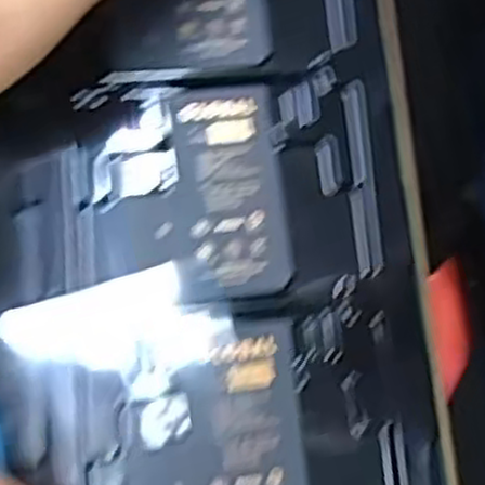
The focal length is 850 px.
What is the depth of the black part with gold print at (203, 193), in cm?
34.8
